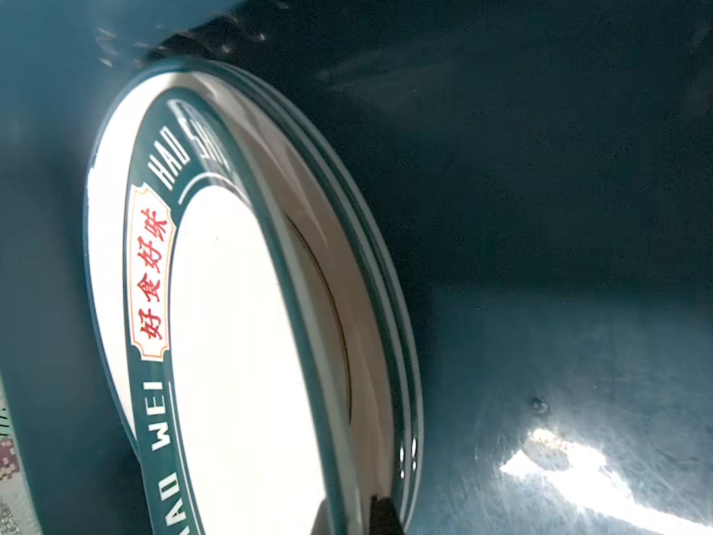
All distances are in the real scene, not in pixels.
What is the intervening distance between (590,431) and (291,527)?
0.092 meters

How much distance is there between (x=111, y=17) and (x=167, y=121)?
0.045 meters

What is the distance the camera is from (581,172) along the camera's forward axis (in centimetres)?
10.9

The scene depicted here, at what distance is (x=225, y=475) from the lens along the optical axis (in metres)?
0.179

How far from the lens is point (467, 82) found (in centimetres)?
12.1

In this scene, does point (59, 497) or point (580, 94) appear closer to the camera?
point (580, 94)

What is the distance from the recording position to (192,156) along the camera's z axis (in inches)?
5.38

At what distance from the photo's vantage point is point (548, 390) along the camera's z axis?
4.93 inches

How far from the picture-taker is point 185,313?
0.600 ft

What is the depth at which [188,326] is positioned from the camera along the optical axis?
0.184 metres

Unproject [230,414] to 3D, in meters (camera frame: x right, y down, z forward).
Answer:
(-0.049, 0.053, 0.172)

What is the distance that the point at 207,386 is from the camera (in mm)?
183

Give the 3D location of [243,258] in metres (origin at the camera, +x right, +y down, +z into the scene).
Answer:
(-0.036, -0.003, 0.140)

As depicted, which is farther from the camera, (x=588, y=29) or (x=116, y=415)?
(x=116, y=415)

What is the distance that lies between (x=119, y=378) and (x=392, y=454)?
0.542ft

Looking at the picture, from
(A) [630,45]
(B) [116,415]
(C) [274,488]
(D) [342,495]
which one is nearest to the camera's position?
(D) [342,495]

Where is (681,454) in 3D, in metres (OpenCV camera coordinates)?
(0.079, 0.042, 0.108)

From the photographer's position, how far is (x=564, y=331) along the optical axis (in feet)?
0.392

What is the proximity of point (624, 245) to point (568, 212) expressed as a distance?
0.015m

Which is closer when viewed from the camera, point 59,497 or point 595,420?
point 595,420

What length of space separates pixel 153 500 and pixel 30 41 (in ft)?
0.613

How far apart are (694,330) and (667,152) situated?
3.8cm

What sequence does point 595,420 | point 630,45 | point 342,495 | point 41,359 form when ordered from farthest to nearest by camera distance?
point 41,359 > point 595,420 > point 630,45 > point 342,495
